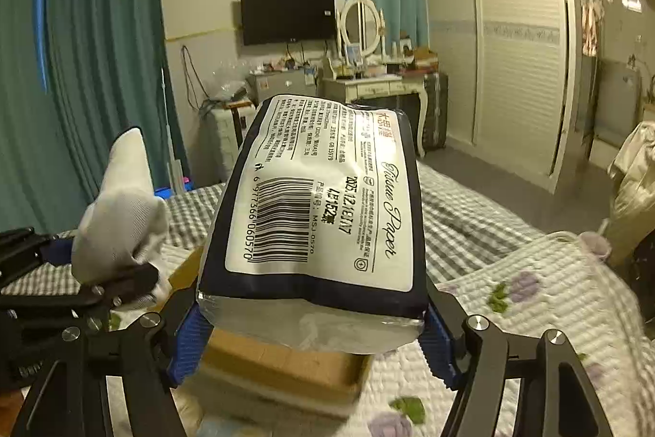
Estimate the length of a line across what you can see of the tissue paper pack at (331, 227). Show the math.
Real size ≈ 6.9 cm
Edge pixels: (219, 209), (424, 242)
Size in the image = √((424 - 219)² + (242 - 209)²) = 208 px
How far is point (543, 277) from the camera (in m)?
0.264
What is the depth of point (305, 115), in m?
0.123
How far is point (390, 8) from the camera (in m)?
2.157
